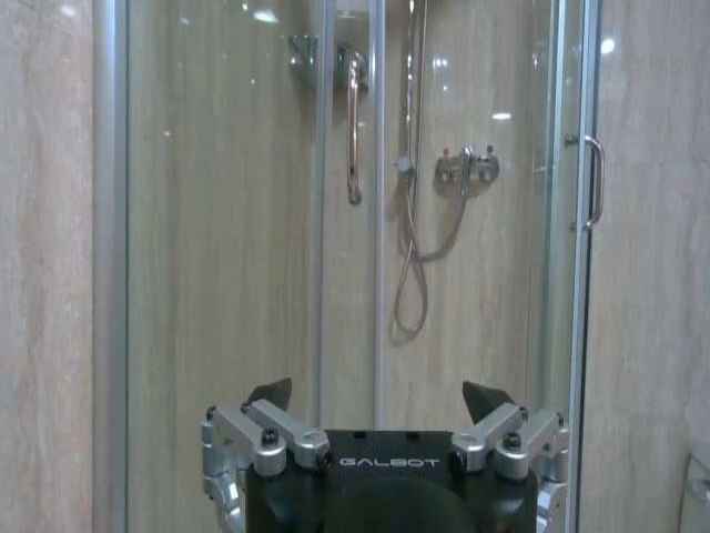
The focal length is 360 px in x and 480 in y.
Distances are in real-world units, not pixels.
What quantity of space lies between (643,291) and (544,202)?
0.31 m

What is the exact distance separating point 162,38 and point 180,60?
4.2 cm

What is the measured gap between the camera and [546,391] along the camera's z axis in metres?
1.00

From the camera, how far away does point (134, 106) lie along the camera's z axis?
0.55m

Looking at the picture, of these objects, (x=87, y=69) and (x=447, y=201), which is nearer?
(x=87, y=69)

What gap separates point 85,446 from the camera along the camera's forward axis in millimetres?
539

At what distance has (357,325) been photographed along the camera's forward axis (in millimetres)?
478

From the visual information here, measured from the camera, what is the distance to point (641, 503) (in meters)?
0.98

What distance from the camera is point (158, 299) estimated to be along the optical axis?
0.55m

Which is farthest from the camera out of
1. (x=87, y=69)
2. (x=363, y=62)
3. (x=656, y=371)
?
(x=656, y=371)

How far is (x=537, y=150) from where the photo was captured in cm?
100.9

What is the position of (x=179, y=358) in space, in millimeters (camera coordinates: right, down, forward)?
(-265, 95, 534)

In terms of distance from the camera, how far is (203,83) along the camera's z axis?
0.53 m

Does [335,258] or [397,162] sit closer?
[335,258]

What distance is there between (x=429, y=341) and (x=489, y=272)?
23.2 centimetres

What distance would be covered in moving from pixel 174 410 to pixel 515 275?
0.88 m

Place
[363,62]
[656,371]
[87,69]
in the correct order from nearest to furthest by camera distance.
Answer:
1. [363,62]
2. [87,69]
3. [656,371]

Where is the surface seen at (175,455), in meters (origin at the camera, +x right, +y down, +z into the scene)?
(-0.271, 0.205, 0.537)

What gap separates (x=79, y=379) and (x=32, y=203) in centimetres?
19.3

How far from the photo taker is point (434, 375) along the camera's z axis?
1.09 meters

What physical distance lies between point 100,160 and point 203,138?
0.16 metres

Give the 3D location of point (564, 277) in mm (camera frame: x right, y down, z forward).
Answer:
(496, 9, 870)

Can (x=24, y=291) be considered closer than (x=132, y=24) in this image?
Yes
